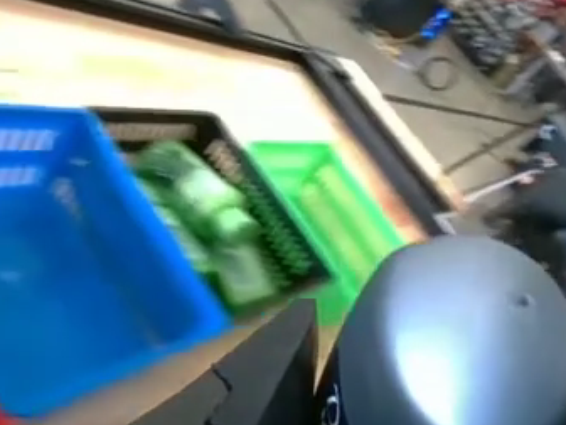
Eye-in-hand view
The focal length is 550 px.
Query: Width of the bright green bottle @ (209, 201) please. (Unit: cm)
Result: 3.5 centimetres
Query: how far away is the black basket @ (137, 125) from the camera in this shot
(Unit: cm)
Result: 35.8 centimetres
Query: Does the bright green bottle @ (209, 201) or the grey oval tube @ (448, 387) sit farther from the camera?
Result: The bright green bottle
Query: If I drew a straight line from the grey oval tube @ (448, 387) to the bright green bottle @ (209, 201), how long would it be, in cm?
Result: 29.6 centimetres
